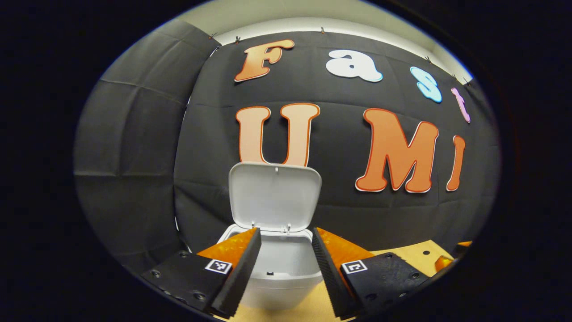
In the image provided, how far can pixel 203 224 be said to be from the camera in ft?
1.901

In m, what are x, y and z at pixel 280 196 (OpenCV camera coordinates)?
(-0.013, 0.093, 0.357)

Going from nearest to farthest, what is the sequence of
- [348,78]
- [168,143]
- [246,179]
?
[246,179], [348,78], [168,143]

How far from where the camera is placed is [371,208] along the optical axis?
1.484ft

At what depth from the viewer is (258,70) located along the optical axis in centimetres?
54.5

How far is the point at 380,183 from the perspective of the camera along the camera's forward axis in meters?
0.429

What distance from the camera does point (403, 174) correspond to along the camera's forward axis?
401 millimetres

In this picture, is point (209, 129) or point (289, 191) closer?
point (289, 191)

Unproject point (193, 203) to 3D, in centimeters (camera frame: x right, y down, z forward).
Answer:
(-45.4, 22.0, 57.4)

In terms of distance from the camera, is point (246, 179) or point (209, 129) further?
point (209, 129)

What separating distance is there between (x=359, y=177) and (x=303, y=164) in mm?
208

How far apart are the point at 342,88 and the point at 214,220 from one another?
0.866 metres

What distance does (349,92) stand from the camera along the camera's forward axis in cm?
43.1

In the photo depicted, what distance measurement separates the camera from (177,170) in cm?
55.0

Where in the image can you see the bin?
(286, 277)

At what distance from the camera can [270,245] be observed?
382 mm

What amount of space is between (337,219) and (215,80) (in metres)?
0.953

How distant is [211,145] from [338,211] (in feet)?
2.003
